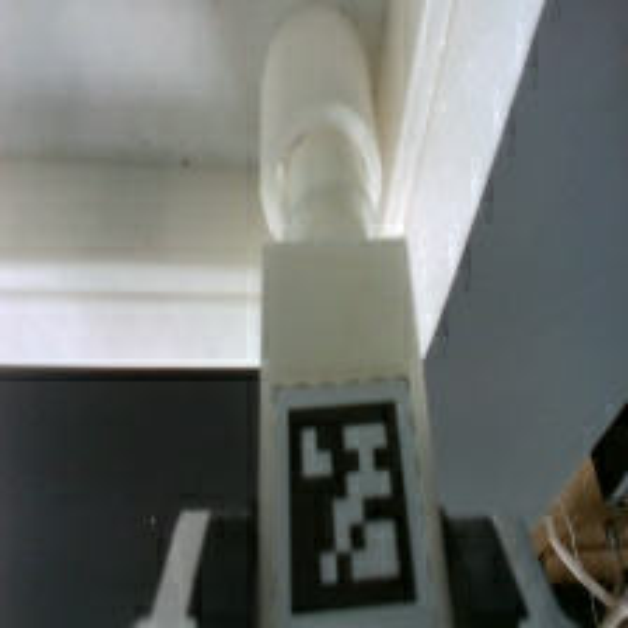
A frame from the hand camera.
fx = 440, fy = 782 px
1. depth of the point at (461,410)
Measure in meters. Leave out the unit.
0.241
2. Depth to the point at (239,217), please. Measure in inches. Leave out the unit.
5.4
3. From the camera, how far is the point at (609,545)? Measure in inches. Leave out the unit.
92.3
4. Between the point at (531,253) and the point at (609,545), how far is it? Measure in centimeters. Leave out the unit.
269.9
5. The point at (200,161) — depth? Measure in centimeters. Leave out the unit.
14.3
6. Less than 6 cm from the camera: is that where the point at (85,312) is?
no
